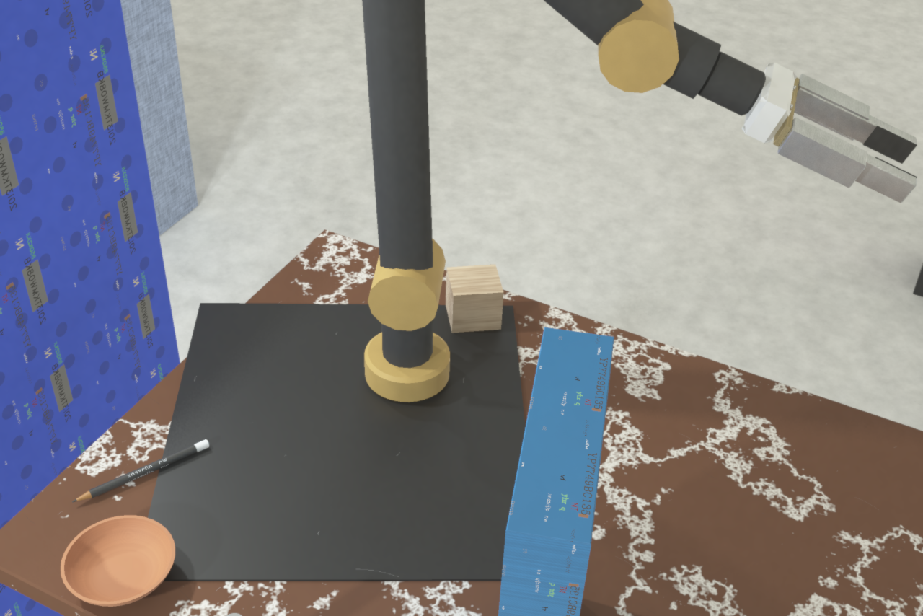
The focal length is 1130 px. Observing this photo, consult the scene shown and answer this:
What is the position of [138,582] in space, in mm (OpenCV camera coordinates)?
(-288, 245, 1008)

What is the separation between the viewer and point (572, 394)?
77.7 cm

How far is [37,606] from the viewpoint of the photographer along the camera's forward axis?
1.652 metres

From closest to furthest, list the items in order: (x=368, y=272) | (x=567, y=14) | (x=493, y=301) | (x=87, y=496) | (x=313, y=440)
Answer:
(x=567, y=14)
(x=87, y=496)
(x=313, y=440)
(x=493, y=301)
(x=368, y=272)

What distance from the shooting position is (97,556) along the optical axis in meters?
1.026

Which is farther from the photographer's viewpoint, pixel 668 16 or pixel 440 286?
pixel 440 286

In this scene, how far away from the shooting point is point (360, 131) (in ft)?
11.185

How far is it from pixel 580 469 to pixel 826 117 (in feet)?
1.647

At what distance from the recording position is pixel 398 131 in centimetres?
101.6

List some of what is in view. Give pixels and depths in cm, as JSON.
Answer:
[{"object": "box", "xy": [557, 477], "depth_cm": 71.6}, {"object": "block", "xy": [474, 298], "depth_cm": 127.0}]

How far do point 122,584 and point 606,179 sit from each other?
95.64 inches

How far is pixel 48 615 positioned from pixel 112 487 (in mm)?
715

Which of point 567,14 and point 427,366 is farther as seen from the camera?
point 427,366

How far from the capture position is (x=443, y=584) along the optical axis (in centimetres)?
102.6

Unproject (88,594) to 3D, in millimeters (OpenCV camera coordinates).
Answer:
(-328, 251, 990)

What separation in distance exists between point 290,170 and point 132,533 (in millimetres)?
2275

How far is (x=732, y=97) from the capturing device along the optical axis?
1.008m

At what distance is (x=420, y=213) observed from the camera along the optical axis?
3.545 feet
